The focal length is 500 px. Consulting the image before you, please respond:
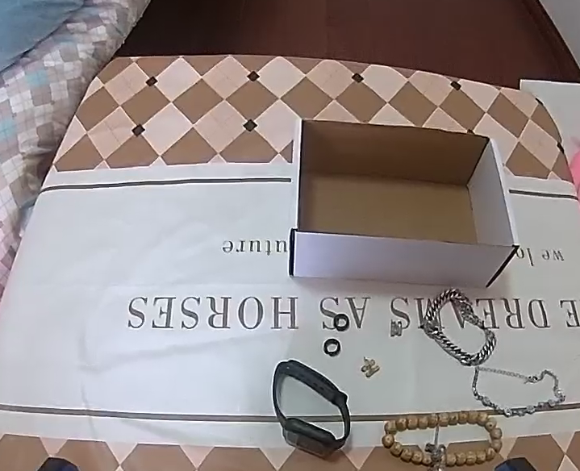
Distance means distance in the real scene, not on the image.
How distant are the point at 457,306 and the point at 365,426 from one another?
13.4cm

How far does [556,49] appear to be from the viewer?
53.04 inches

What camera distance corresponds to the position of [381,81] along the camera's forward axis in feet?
1.837

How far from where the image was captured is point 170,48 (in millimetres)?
1309

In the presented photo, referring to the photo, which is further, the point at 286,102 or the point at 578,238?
the point at 286,102

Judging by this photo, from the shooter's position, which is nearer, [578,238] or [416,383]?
[416,383]

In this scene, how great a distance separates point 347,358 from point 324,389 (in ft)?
0.108

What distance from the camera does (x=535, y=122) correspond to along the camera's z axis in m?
0.541

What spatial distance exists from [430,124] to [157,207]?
303 millimetres

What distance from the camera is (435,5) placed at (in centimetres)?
149.5

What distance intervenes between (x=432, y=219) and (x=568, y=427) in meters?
0.224

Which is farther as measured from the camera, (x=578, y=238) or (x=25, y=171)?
(x=25, y=171)

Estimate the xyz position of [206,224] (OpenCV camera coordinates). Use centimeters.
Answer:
(-7.5, -1.1, 44.6)

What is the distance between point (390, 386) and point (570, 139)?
0.774 metres

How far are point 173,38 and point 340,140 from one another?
3.594 ft

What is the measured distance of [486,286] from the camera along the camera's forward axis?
0.416 metres

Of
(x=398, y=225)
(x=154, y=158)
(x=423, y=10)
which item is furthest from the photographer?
(x=423, y=10)

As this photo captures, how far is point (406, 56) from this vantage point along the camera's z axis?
1316 mm

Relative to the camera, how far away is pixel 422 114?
0.533 meters

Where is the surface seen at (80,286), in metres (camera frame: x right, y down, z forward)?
(-0.185, 0.041, 0.408)

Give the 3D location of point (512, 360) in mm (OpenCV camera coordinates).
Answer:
(190, 100, 379)

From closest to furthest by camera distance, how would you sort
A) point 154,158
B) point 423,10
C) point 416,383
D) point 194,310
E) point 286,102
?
point 416,383, point 194,310, point 154,158, point 286,102, point 423,10

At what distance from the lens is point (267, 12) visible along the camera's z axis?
4.645 feet
